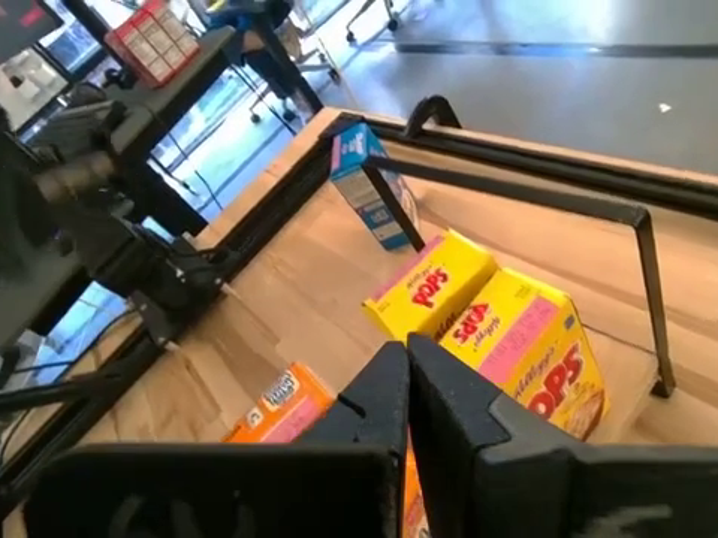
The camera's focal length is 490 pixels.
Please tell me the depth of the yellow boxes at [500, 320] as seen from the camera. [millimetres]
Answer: around 230 millimetres
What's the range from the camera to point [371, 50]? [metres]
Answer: around 3.374 metres
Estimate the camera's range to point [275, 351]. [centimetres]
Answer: around 56.5 centimetres
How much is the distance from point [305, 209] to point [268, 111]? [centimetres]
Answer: around 287.8 centimetres
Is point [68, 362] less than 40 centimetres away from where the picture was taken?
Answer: no
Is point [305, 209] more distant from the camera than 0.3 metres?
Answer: yes
